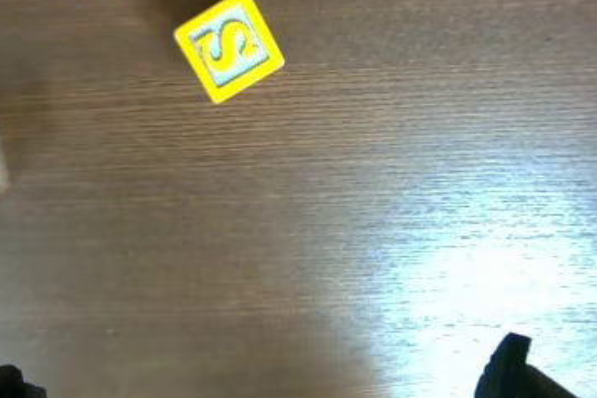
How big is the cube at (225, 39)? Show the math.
Actual span ≈ 3.1 cm
Endpoints: (207, 9), (252, 83)
Span in the image = √((252 − 207)² + (83 − 9)²) = 87 px
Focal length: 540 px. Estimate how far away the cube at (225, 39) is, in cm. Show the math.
Distance = focal length × actual span ÷ span in the image = 540 × 3.1 ÷ 87 = 19.2 cm
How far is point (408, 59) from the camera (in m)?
0.23
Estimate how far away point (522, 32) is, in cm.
22.4
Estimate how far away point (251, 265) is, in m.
0.26
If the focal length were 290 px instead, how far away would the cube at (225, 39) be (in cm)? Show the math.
Distance = focal length × actual span ÷ span in the image = 290 × 3.1 ÷ 87 = 10.3 cm
